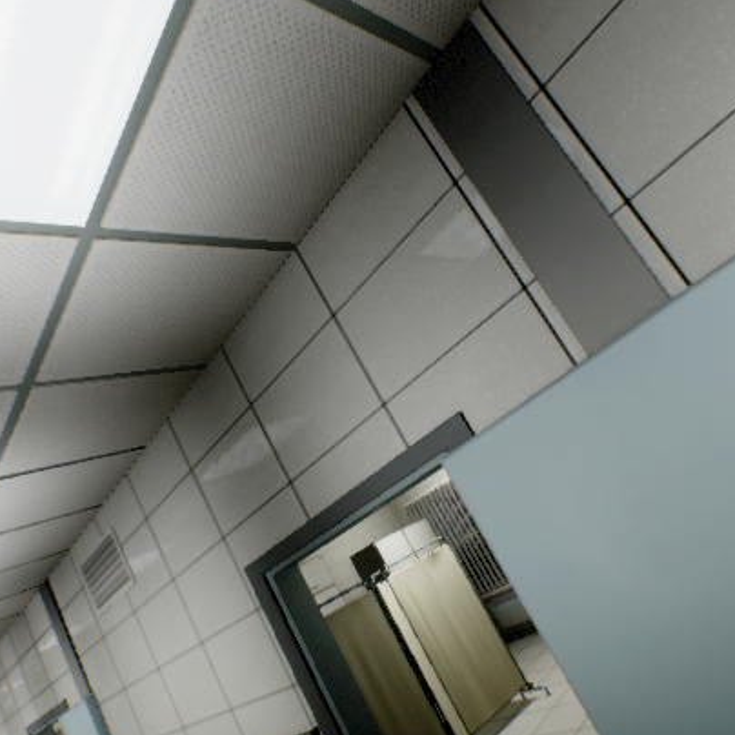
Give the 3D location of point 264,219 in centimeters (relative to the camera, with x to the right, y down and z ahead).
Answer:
(-43, -61, 253)

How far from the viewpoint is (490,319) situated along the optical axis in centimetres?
223

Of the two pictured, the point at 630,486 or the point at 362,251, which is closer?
the point at 630,486

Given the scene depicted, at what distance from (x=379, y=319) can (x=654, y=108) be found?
4.03 feet

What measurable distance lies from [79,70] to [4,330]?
3.73 feet

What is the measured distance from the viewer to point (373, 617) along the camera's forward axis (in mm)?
4191

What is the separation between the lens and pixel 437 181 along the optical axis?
2.33 metres

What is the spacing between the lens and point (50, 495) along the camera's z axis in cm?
388

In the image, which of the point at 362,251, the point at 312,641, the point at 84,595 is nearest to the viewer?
the point at 362,251

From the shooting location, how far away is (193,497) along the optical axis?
372 centimetres

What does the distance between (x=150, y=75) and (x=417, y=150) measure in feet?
3.37

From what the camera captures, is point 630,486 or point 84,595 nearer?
point 630,486

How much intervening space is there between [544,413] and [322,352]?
120 centimetres

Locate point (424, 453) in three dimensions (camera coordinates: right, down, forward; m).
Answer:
(0.24, 0.38, 2.45)

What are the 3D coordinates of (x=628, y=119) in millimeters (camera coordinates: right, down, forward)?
(793, -742, 1875)

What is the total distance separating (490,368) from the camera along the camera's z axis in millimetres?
2245

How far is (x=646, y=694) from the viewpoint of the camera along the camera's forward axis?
1.83 m

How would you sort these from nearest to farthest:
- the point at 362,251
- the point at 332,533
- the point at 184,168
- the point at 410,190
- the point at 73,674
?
the point at 184,168
the point at 410,190
the point at 362,251
the point at 332,533
the point at 73,674

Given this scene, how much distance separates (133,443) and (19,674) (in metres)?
5.21

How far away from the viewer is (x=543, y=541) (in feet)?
6.66

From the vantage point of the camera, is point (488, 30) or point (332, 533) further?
point (332, 533)

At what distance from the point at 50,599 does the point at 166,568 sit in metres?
2.51

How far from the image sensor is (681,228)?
180 cm
